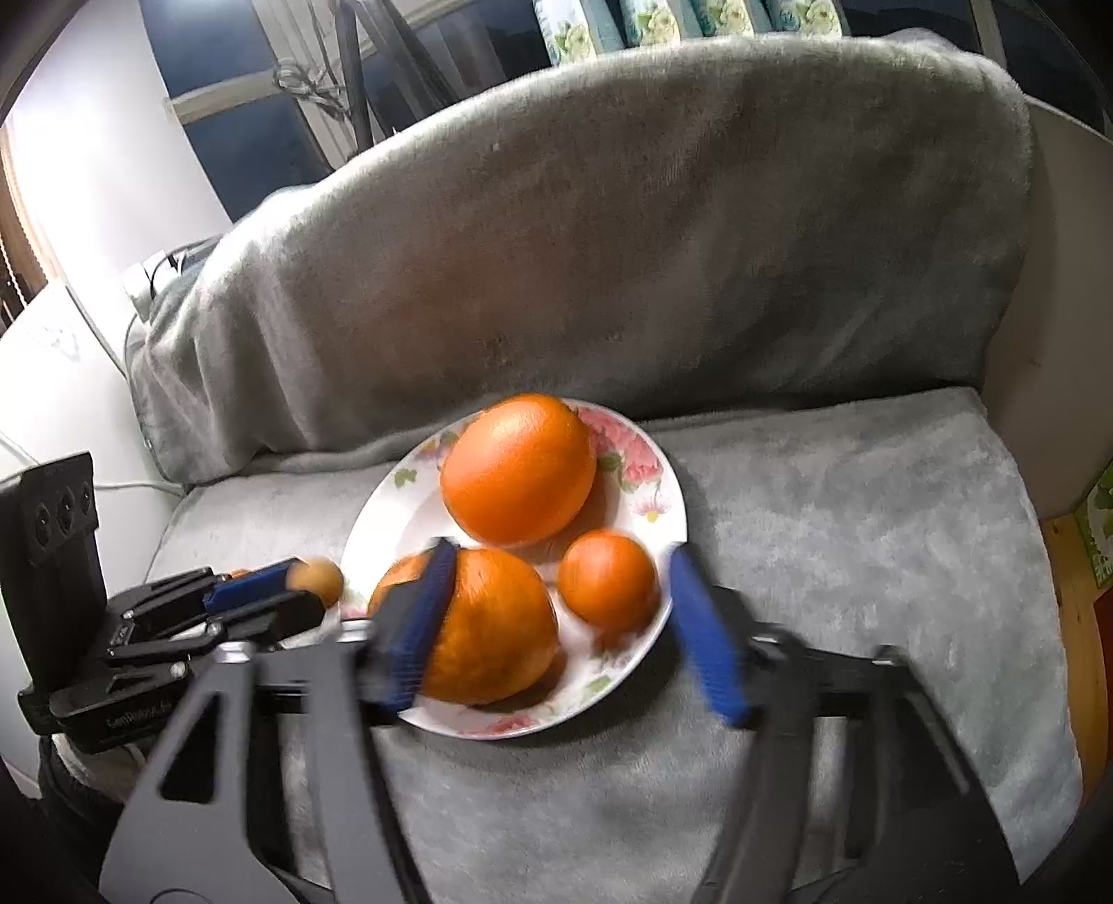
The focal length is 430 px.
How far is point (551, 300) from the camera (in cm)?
20.3
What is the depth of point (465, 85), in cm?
70.4
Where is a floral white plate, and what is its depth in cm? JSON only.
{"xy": [389, 514], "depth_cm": 23.2}
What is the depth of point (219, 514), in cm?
35.6
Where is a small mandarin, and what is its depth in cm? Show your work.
Location: (609, 581)
Edges: (571, 615), (650, 555)
Size in pixels = sqrt((650 - 571)^2 + (615 - 555)^2) = 99 px
Physical size: about 3.5 cm
Depth = focal length * physical size / size in pixels = 430 * 3.5 / 99 = 15.2 cm
